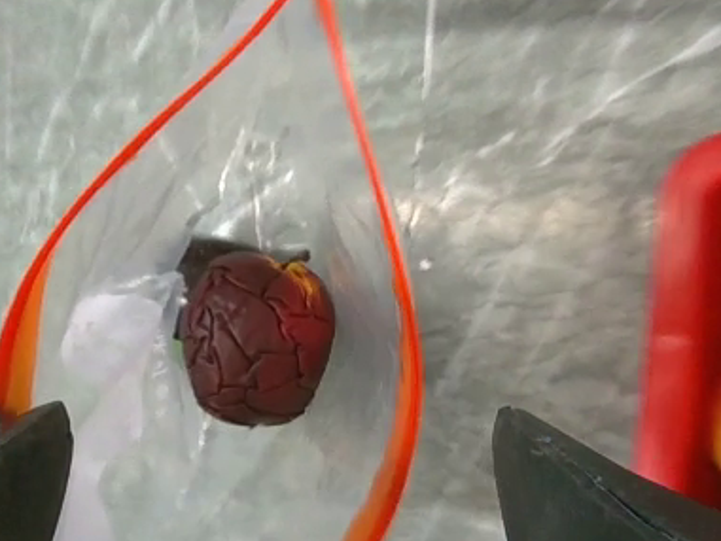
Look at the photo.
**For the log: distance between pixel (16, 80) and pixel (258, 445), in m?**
0.311 meters.

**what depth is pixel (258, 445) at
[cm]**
38.9 centimeters.

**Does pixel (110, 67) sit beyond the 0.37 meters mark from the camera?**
Yes.

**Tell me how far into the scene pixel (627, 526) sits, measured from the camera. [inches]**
3.5 inches.

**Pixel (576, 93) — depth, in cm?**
32.1 centimeters.

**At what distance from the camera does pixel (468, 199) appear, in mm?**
342 millimeters.

